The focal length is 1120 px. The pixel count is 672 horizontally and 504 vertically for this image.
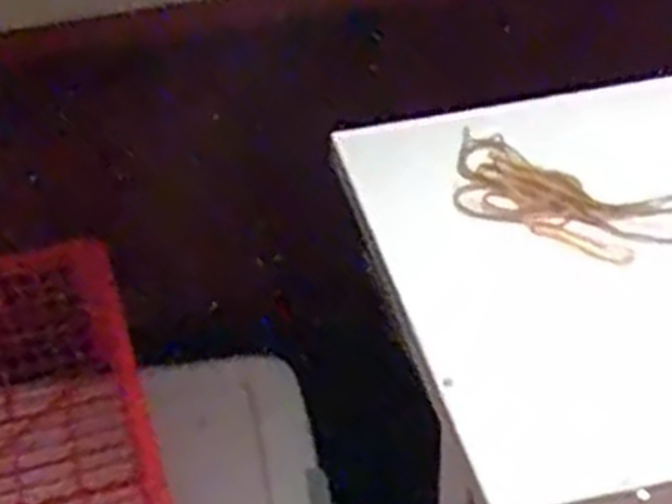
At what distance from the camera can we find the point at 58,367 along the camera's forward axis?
113.1 centimetres

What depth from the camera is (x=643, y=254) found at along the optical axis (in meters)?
0.570

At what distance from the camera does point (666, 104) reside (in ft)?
2.184

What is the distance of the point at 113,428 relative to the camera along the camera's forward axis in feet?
3.480

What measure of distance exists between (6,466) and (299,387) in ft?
0.979

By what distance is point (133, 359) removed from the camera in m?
1.141

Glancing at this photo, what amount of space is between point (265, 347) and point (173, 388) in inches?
4.09

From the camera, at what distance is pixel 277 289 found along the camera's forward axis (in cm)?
112.9

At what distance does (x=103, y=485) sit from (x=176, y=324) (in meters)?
0.192

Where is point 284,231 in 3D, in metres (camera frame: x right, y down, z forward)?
(-0.051, -0.020, 1.095)

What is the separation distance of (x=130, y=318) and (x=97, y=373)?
70mm

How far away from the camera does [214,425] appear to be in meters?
1.120

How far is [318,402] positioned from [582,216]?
0.568 meters

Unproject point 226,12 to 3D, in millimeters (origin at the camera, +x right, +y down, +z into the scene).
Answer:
(-87, -189, 901)

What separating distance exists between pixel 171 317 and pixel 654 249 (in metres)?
0.652

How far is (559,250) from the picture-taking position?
57.2cm

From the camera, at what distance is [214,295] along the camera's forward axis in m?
1.124

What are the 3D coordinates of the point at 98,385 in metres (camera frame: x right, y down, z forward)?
(-0.242, 0.137, 1.127)
